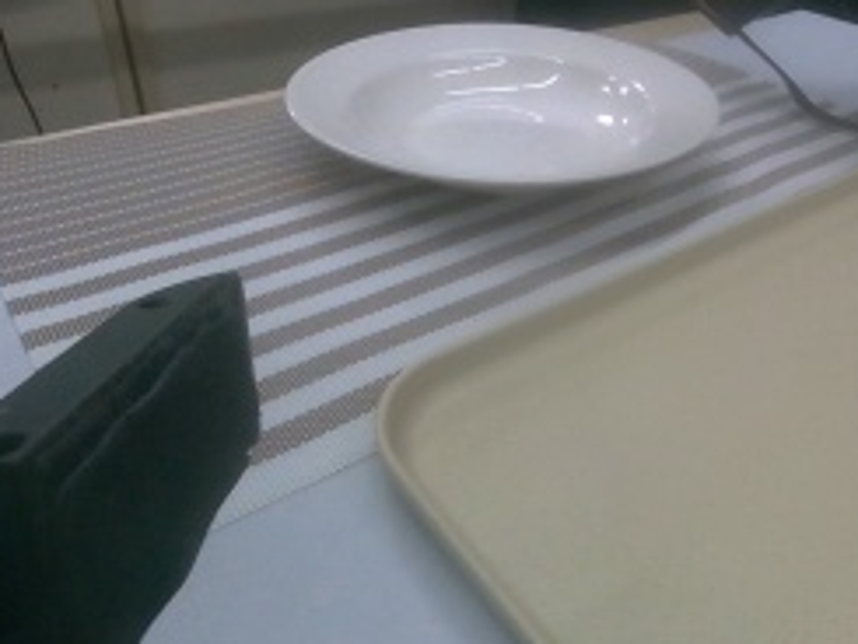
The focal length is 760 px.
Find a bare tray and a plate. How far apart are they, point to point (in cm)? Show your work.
Bare tray: at (768, 411), depth ~ 23.9 cm
Plate: at (499, 103), depth ~ 43.7 cm
Difference across the image ~ 16.5 cm
Depth difference = 43.7 - 23.9 = 19.8 cm
Distance = sqrt(difference across the image**2 + depth difference**2) = sqrt(16.5**2 + 19.8**2) = 25.8 cm
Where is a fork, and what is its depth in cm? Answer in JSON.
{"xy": [768, 57], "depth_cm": 53.0}
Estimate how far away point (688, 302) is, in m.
0.286
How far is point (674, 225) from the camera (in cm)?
34.2
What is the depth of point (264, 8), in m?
1.492
